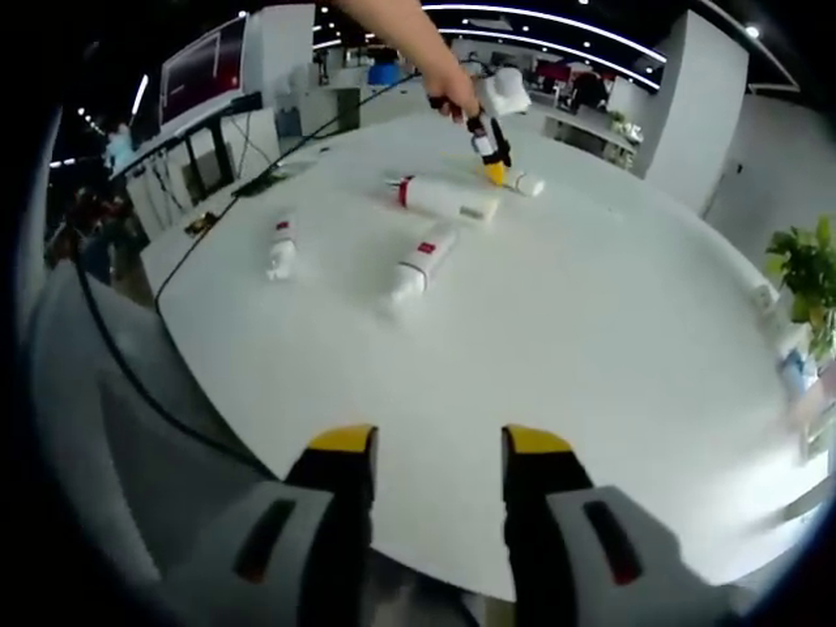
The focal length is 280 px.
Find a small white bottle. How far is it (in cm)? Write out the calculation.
Position in the image: (419, 267)
Edges: (408, 254), (436, 272)
Apparent size = √((436 − 408)² + (272 − 254)²) = 33 px
Real size ≈ 2.9 cm
Distance = focal length × real size / apparent size = 280 × 2.9 / 33 = 24.6 cm
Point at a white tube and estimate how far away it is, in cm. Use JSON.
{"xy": [427, 195], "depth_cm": 33.8}
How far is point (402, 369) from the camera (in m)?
0.198
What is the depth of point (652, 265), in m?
0.334
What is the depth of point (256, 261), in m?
0.264
